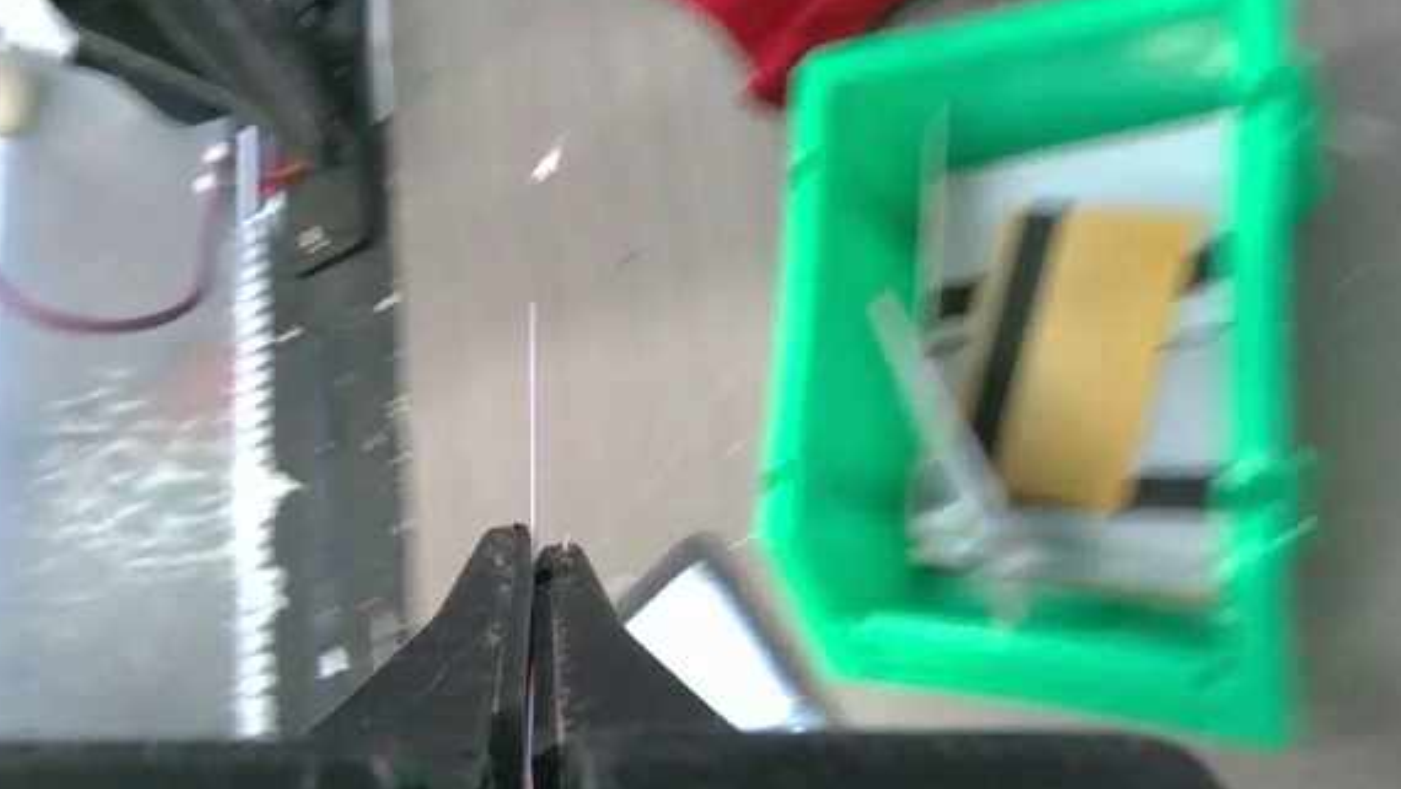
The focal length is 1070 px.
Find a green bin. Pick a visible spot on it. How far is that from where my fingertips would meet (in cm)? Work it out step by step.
Where the fingertips would meet: at (536, 562), depth ≈ 14.9 cm
Green bin: at (1146, 52), depth ≈ 26.5 cm
Forward = object depth − fingertip depth = 26.5 − 14.9 = 11.6 cm
Right of the fingertips ≈ 15.1 cm
Down from the fingertips ≈ -11.4 cm
Distance = √(forward² + right² + down²) = √(11.6² + 15.1² + (-11.4)²) = 22.2 cm
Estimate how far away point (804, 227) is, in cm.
30.0
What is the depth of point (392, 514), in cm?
50.5
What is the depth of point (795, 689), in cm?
36.0
